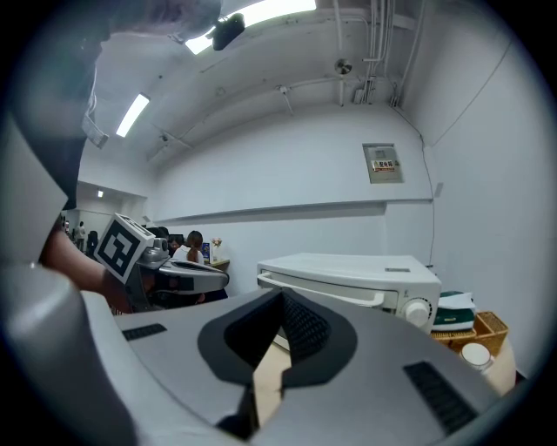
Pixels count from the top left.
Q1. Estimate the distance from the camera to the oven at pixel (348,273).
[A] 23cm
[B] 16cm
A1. [A]

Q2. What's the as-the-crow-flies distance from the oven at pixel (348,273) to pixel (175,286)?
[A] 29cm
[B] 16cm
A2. [A]

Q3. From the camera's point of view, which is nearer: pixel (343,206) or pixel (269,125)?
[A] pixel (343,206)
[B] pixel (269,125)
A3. [A]

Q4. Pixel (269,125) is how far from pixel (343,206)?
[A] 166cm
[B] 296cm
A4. [A]

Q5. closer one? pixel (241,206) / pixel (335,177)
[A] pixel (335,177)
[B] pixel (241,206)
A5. [A]

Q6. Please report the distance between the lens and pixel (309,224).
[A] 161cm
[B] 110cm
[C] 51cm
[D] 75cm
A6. [A]

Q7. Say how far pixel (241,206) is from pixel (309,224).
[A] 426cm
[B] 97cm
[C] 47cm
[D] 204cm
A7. [B]

